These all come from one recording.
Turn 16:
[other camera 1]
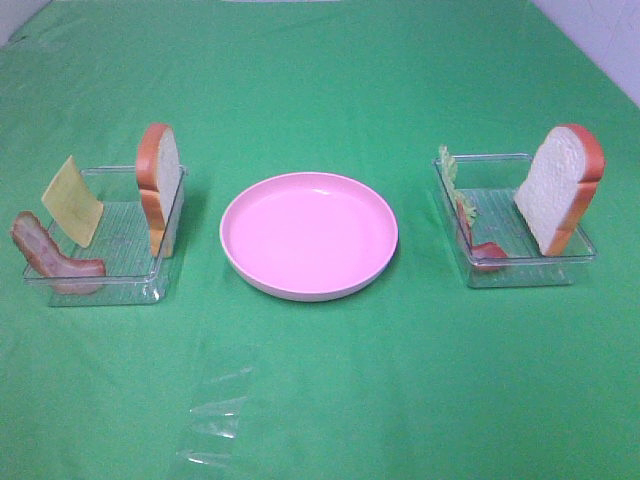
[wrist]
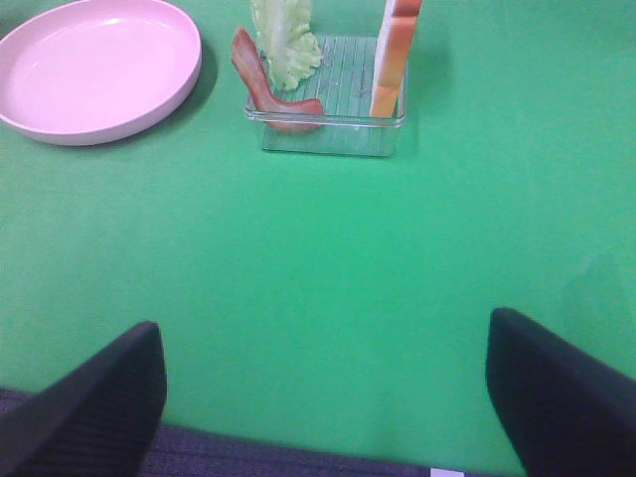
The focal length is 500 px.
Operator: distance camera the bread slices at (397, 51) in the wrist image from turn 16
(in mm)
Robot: Approx. 354 millimeters
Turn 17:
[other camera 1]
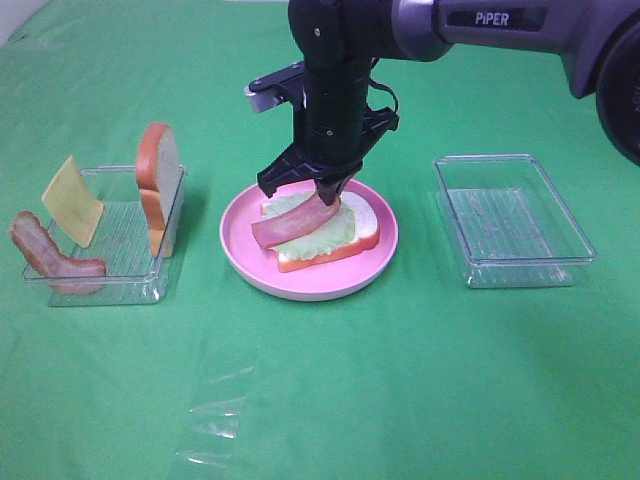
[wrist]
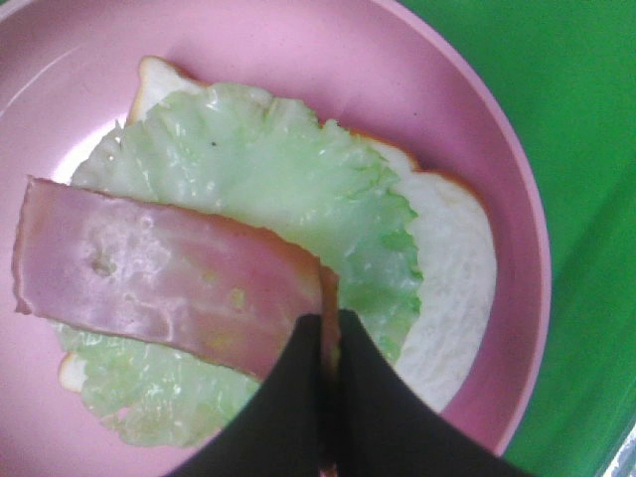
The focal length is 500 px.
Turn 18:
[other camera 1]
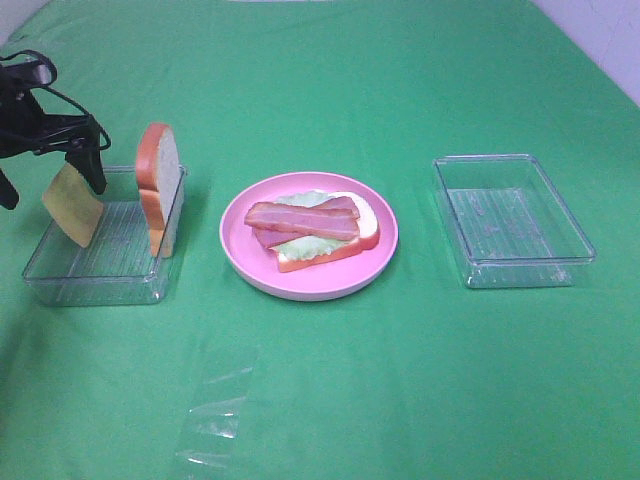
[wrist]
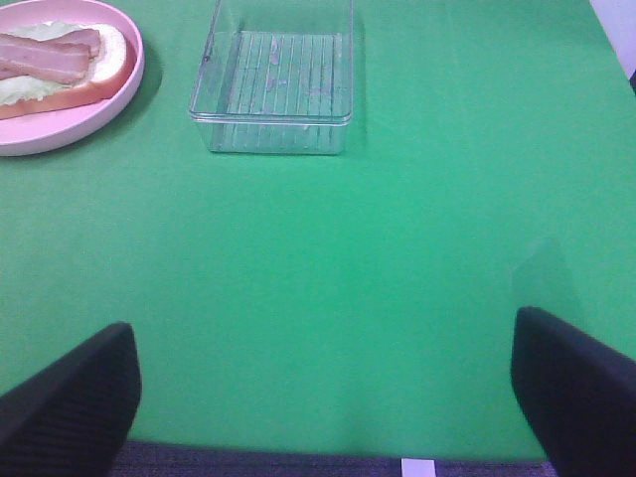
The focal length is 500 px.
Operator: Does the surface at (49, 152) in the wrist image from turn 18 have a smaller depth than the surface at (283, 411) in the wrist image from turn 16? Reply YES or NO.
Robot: NO
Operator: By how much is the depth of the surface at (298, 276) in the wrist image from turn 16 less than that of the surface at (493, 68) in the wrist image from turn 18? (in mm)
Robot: 125 millimeters
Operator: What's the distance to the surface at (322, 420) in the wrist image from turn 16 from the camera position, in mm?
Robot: Approx. 311 millimeters
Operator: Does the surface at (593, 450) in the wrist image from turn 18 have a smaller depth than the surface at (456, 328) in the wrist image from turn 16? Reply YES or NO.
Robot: YES
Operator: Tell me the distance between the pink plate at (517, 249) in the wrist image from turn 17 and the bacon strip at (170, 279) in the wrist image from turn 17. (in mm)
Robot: Approx. 113 millimeters
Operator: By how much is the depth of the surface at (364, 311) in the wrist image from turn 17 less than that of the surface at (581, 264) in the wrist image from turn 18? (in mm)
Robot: 211 millimeters
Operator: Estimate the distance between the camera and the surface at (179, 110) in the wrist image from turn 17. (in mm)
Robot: Approx. 148 millimeters
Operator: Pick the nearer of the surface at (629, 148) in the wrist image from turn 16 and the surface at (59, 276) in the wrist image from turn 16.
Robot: The surface at (59, 276) in the wrist image from turn 16
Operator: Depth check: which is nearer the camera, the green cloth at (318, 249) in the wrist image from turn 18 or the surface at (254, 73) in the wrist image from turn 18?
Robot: The green cloth at (318, 249) in the wrist image from turn 18
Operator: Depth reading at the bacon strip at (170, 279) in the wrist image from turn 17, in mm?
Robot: Approx. 138 millimeters
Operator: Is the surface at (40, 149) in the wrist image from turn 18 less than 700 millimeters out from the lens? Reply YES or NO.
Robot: YES
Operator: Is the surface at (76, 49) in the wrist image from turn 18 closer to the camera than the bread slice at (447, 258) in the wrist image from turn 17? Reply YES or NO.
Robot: NO
